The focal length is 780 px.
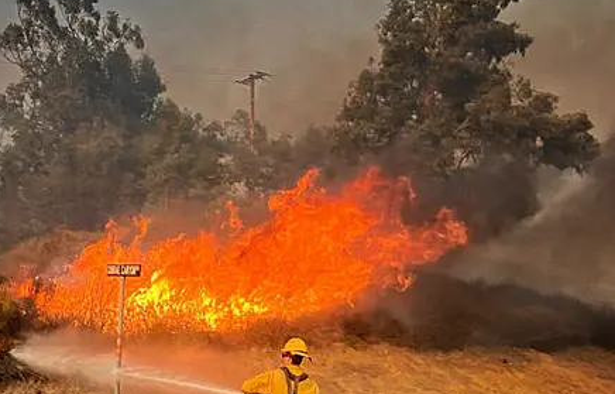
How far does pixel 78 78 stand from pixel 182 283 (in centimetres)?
3404

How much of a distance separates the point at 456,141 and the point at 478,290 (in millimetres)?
6445

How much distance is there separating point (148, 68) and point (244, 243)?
115 feet

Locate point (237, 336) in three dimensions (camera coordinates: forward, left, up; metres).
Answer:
(17.94, 1.62, -3.23)

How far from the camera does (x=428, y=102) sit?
33.7 metres

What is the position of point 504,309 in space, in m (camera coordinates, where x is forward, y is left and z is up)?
(27.59, -6.84, -3.95)

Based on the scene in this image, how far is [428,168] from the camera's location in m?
30.5

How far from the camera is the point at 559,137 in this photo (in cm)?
3165

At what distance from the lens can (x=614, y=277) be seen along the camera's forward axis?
31.8 metres

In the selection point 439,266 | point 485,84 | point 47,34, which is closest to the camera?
point 439,266

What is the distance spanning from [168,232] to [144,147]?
21.1 m

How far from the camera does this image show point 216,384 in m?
15.0

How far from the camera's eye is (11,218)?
143 feet

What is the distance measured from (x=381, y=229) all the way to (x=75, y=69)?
3351 cm

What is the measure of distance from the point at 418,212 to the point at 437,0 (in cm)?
1347

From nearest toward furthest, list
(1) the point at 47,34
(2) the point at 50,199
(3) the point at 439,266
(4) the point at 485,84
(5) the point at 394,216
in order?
(5) the point at 394,216 < (3) the point at 439,266 < (4) the point at 485,84 < (2) the point at 50,199 < (1) the point at 47,34

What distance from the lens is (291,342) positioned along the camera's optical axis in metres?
8.06

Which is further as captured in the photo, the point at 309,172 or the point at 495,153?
the point at 495,153

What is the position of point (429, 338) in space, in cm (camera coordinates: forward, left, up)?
(2132, -330, -384)

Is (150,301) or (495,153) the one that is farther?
(495,153)

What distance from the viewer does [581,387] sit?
20073 millimetres

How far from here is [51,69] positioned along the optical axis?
5005 cm

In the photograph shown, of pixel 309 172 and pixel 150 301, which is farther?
pixel 309 172
